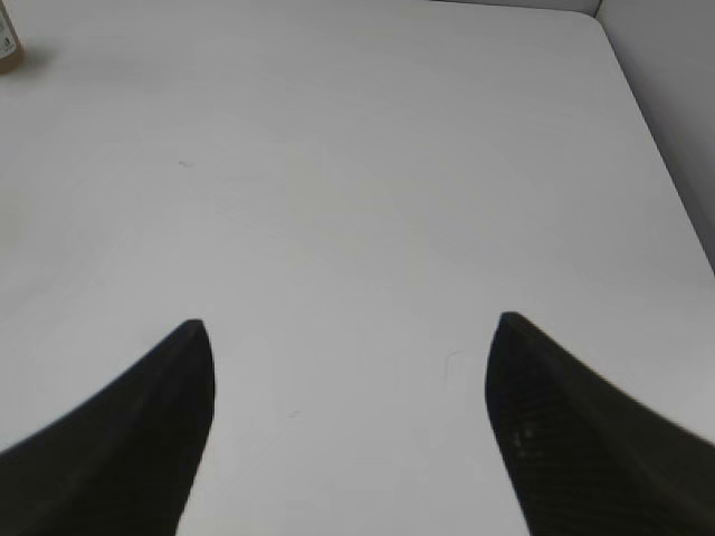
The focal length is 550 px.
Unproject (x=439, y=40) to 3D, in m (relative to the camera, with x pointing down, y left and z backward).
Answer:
(-0.213, -0.082, -0.566)

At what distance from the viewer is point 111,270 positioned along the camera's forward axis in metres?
0.370

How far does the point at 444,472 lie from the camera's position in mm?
304

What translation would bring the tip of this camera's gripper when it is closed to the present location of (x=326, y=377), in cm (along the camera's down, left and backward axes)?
(5.4, 1.9, -21.2)

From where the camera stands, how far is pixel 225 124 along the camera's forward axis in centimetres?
46.7

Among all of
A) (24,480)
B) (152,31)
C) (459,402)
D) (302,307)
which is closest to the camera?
(24,480)

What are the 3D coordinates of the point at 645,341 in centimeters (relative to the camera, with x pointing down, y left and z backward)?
(6.2, -18.8, -36.5)

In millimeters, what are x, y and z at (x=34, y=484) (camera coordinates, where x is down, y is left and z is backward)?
(27, 37, -63)

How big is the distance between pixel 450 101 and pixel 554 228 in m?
0.163

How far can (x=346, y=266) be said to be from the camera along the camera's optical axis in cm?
38.5

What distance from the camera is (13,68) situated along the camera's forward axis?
1.626 feet

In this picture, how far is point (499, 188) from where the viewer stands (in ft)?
1.449

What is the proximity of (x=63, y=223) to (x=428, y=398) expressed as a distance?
0.281 meters

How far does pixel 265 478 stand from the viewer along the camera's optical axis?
29.6 centimetres

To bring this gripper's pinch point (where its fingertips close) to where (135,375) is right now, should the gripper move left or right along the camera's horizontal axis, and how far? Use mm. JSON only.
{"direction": "left", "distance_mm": 36}

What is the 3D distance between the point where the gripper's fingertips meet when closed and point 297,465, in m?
0.206

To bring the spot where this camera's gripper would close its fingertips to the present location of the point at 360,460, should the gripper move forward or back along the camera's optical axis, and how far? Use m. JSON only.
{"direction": "forward", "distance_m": 0.184}

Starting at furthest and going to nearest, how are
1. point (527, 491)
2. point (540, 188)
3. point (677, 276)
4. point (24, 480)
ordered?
point (540, 188), point (677, 276), point (527, 491), point (24, 480)

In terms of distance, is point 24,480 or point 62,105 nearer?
point 24,480

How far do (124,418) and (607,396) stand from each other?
0.073 m

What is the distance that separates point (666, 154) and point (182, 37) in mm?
475

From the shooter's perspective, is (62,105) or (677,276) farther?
(62,105)

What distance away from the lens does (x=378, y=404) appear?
1.067ft

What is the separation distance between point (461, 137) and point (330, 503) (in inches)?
12.35

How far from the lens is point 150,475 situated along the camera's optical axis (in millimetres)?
84

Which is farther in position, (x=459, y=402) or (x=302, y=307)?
(x=302, y=307)

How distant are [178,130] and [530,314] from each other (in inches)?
12.41
